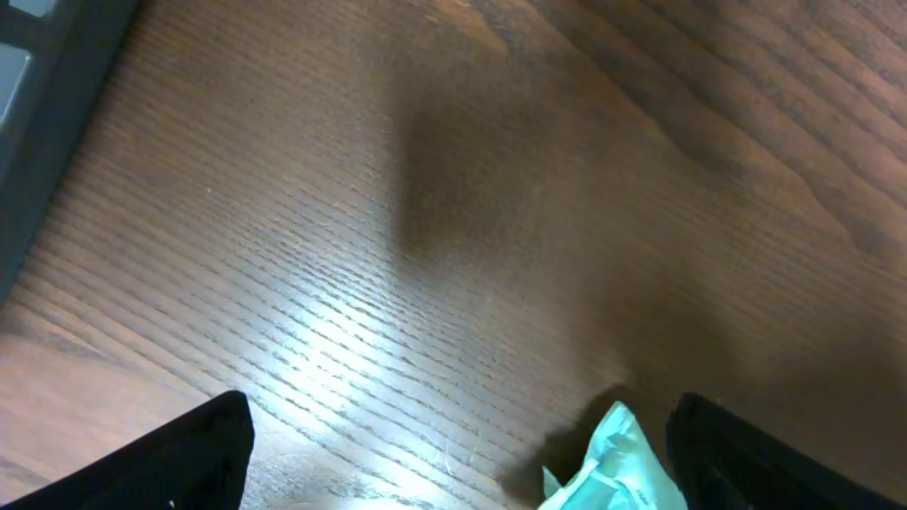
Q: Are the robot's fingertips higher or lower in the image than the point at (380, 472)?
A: Higher.
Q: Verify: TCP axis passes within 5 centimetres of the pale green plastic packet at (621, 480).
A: No.
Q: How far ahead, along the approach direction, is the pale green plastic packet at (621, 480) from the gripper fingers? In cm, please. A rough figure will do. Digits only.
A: 5
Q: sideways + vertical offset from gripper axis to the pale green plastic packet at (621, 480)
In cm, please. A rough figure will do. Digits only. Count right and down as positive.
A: 7, 9
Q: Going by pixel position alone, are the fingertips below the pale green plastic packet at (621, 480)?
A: No.
